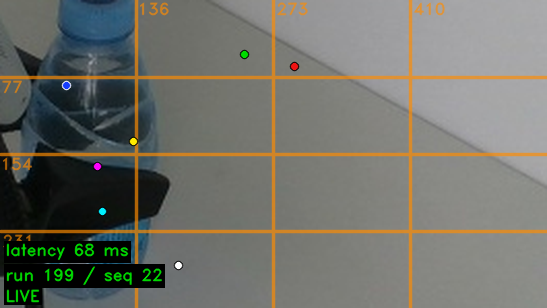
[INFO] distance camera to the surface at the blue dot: 0.388 metres
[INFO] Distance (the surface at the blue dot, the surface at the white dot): 0.144 metres
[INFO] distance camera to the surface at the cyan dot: 0.392 metres
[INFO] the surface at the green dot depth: 0.668 metres
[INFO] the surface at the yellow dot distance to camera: 0.406 metres
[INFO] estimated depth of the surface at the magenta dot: 0.389 metres
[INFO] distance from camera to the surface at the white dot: 0.496 metres
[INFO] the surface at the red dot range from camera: 0.668 metres
